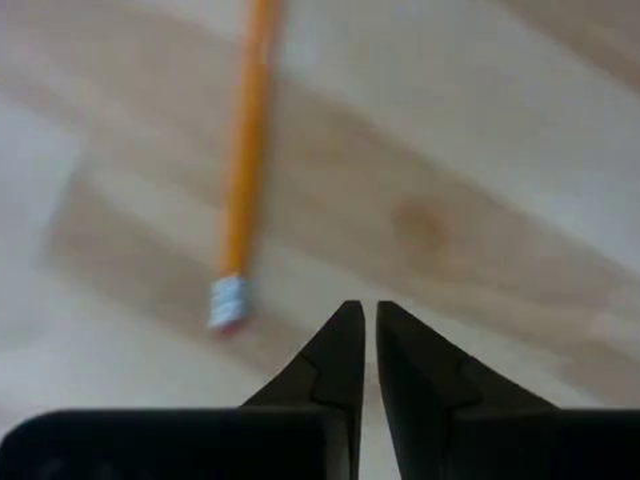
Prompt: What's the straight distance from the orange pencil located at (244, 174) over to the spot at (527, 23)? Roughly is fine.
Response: About 0.09 m apart.

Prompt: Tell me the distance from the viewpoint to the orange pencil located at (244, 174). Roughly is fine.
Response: Estimated at 0.13 m.

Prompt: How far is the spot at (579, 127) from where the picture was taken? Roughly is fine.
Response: The depth is 0.12 m.

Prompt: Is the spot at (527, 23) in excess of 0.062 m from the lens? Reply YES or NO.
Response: YES

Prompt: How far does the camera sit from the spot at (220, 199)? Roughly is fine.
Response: I'd say 0.13 m.

